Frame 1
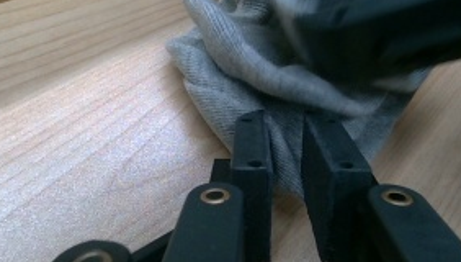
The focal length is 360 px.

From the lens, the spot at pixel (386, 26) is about 0.078 m away.
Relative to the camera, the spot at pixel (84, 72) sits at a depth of 0.123 m.
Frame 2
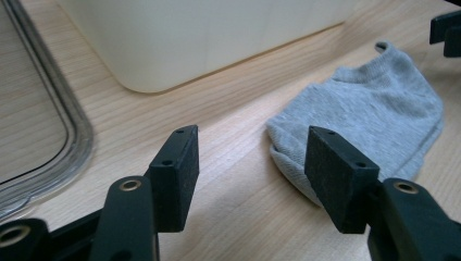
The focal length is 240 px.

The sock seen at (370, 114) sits 0.167 m from the camera.
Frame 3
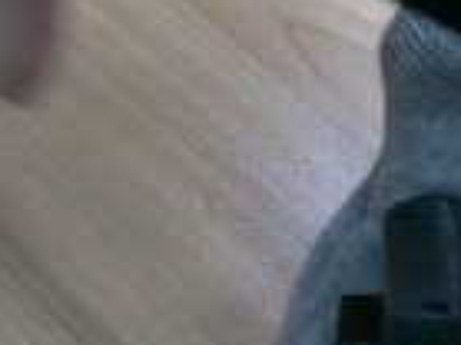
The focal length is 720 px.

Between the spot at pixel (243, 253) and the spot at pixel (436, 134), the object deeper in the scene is the spot at pixel (243, 253).
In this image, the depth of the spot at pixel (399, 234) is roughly 0.085 m.
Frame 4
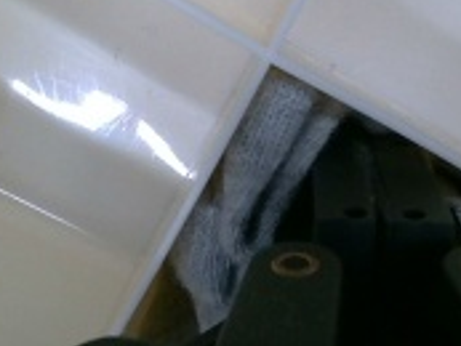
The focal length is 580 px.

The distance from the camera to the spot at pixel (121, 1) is 0.120 m.
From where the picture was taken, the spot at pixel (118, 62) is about 0.124 m away.
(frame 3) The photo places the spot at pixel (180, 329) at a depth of 0.127 m.
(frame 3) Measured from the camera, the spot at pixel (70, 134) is 0.157 m away.
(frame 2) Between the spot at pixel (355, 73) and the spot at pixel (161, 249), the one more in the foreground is the spot at pixel (161, 249).
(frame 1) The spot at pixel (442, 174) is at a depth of 0.130 m.
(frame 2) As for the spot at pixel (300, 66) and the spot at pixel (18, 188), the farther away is the spot at pixel (300, 66).
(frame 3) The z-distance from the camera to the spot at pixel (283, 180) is 0.144 m.
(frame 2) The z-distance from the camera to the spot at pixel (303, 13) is 0.209 m.
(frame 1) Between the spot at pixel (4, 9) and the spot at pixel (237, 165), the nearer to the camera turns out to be the spot at pixel (237, 165).
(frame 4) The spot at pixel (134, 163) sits 0.130 m from the camera.
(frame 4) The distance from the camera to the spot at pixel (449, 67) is 0.119 m.
